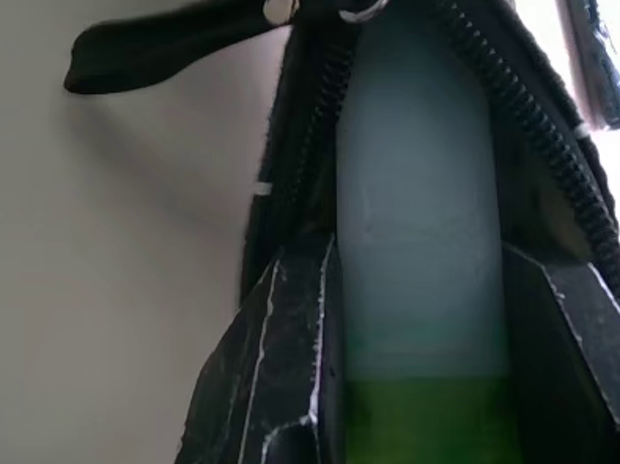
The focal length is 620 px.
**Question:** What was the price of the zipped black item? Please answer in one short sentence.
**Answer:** The price of the item cannot be determined from the photo.

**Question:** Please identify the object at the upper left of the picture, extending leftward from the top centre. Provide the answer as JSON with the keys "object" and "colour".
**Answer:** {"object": "strap or pull tab", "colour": "black"}

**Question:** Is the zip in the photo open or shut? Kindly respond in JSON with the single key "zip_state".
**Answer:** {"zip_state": "open"}

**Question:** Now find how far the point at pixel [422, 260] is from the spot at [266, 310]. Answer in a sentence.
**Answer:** My estimate is 0.9 inches.

